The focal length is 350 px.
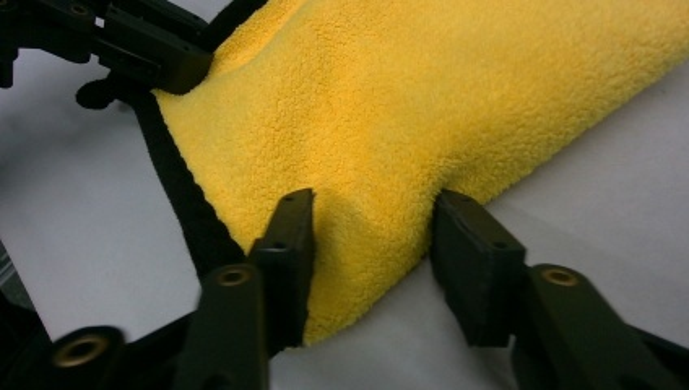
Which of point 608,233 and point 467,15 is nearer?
point 608,233

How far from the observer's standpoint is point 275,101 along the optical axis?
129 millimetres

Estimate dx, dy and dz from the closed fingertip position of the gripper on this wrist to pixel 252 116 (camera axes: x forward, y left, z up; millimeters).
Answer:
(19, 43, 38)

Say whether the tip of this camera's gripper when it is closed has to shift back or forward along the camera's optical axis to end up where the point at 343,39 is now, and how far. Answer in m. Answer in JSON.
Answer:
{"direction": "forward", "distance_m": 0.024}

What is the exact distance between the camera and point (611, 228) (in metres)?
0.102

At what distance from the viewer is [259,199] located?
106mm

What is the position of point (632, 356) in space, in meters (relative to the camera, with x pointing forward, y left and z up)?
(0.049, -0.041, -0.022)

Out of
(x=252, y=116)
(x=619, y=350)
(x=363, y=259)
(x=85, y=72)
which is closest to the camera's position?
(x=619, y=350)

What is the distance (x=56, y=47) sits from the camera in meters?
0.135

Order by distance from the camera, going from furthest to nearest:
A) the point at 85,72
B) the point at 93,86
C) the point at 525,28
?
the point at 85,72, the point at 93,86, the point at 525,28

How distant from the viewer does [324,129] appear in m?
0.110

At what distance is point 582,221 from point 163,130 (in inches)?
6.36

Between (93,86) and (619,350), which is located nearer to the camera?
(619,350)

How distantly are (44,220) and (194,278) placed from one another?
0.092m

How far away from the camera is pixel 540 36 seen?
0.355 ft

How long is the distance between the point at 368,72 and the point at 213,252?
0.073 meters

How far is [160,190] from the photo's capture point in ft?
0.500

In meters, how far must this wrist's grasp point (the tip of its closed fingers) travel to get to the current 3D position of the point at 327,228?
0.022

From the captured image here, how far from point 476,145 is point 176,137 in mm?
118

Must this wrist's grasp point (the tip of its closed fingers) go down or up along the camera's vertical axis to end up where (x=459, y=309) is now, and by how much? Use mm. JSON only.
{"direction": "down", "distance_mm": 17}

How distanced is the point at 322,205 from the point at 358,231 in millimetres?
14

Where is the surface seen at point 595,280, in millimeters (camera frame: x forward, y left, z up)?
(97, -70, -23)

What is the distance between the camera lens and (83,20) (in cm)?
13.1

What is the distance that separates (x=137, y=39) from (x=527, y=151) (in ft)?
0.491

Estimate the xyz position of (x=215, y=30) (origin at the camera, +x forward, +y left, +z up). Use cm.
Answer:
(16.5, 6.0, 7.8)

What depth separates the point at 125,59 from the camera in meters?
0.145
